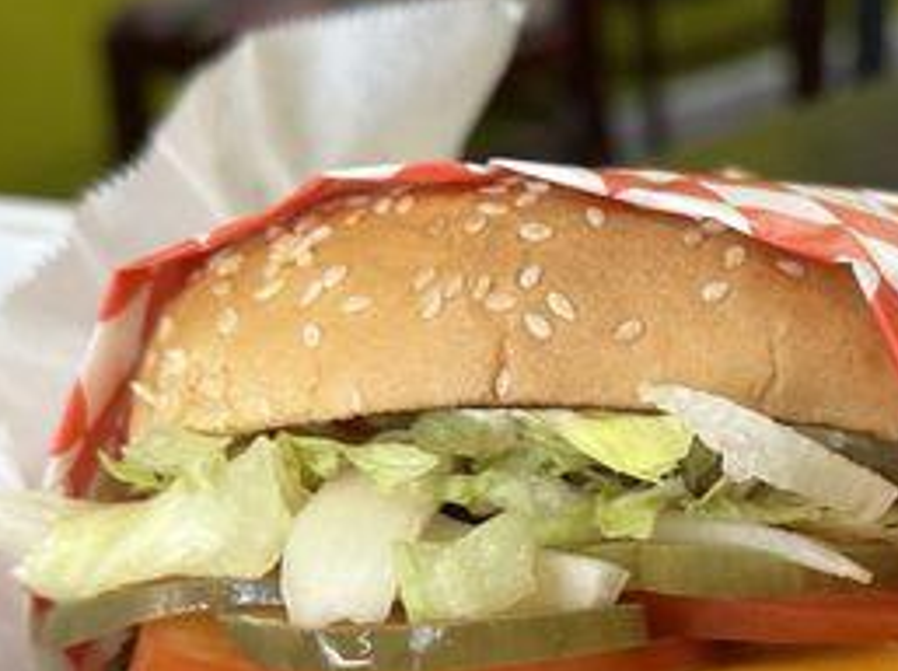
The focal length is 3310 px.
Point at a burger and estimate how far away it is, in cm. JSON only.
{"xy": [511, 546], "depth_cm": 42.6}
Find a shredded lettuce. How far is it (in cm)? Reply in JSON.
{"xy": [449, 504], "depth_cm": 44.3}
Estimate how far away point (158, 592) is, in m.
0.442
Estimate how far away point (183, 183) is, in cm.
53.2
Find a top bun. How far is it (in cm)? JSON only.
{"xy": [511, 319], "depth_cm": 43.7}
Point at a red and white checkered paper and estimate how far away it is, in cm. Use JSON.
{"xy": [868, 232], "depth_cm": 44.8}
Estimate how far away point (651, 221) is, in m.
0.451
